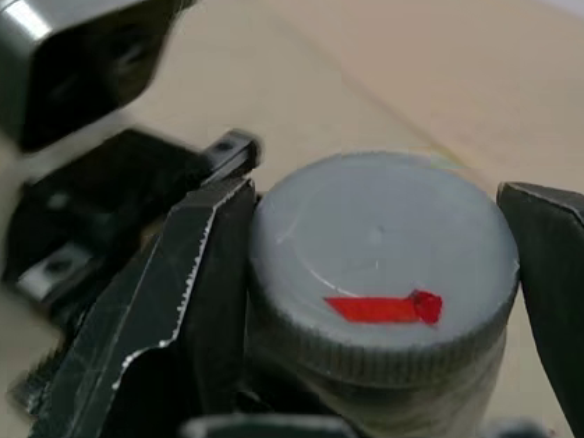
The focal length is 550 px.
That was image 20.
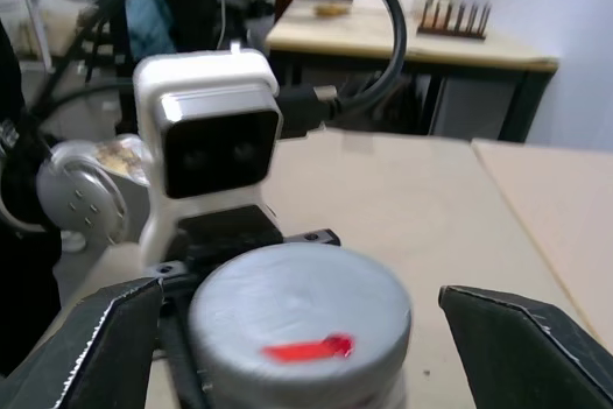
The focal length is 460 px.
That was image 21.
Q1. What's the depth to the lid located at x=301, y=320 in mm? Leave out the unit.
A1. 102

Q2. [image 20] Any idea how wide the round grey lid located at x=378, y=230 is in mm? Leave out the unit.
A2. 42

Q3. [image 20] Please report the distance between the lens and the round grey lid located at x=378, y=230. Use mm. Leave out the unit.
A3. 92

